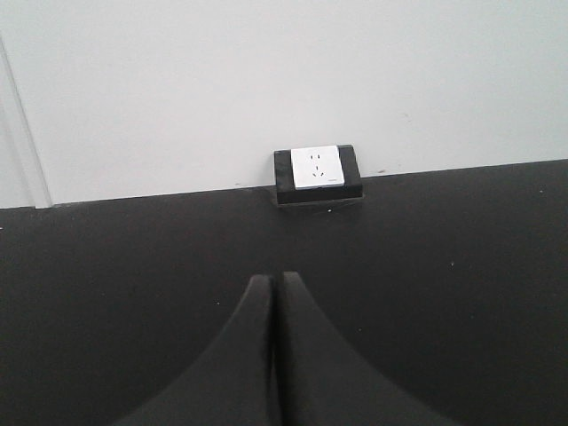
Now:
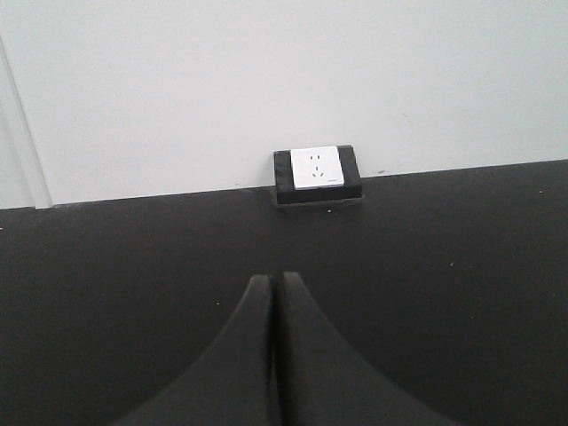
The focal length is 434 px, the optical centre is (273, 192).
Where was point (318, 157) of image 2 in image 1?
[318, 157]
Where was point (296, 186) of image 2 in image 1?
[297, 186]
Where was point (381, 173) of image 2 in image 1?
[381, 173]
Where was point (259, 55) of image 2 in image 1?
[259, 54]
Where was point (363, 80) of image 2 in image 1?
[363, 79]
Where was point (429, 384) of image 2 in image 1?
[429, 385]
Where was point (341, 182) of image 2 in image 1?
[341, 181]
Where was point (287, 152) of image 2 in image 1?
[288, 151]
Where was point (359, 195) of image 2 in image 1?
[360, 195]
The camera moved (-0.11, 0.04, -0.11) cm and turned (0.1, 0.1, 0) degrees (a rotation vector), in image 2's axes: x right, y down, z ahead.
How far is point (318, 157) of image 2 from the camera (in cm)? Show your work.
Match in image 1: (318, 157)
Lens distortion: small
Corrected for the turn = (318, 157) rotated by (-0.1, -0.1, 0) degrees = (317, 158)
Parallax in x = 317 - 318 = -1 px, too small to triangulate
Depth ≈ 78.4 cm
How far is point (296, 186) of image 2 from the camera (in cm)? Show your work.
Match in image 1: (297, 186)
Lens distortion: small
Corrected for the turn = (297, 186) rotated by (-0.1, -0.1, 0) degrees = (296, 187)
Parallax in y = 187 - 186 = 1 px, too small to triangulate
Depth ≈ 75.1 cm
